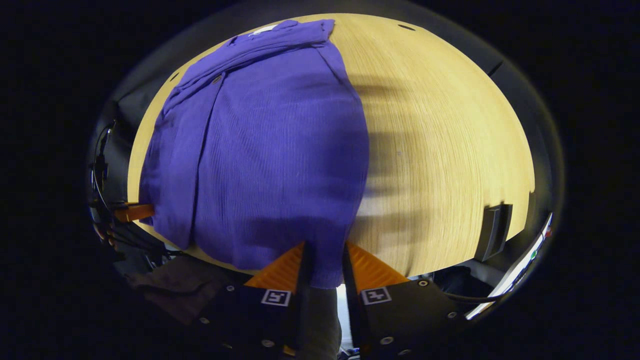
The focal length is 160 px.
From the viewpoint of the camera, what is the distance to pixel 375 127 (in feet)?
0.433

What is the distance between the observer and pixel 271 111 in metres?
0.137

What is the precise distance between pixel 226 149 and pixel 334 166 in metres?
0.106

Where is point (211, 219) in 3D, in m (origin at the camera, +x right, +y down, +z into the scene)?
(-0.107, 0.039, 0.127)

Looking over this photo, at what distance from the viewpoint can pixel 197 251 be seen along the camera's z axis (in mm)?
137

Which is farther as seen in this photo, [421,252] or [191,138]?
[191,138]

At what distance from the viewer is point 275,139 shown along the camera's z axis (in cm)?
13.2

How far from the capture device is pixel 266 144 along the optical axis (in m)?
0.132

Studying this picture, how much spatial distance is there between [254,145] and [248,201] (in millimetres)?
56

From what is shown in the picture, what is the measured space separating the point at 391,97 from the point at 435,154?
8.0 centimetres

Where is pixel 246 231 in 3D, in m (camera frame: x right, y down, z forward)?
(-0.065, 0.046, 0.125)

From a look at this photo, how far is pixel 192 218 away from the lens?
12.9 cm

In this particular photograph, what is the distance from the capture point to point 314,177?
0.125 m

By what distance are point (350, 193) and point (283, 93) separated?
5.18 inches

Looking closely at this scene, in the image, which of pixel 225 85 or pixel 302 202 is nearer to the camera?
pixel 302 202

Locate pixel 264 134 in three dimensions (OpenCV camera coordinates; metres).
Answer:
(-0.052, -0.051, 0.134)

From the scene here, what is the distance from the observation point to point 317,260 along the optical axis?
0.123 meters

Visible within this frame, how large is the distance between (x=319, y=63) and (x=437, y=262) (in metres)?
0.283

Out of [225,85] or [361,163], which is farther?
[225,85]

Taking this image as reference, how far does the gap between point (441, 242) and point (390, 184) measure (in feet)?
0.281

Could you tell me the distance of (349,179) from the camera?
12.4cm
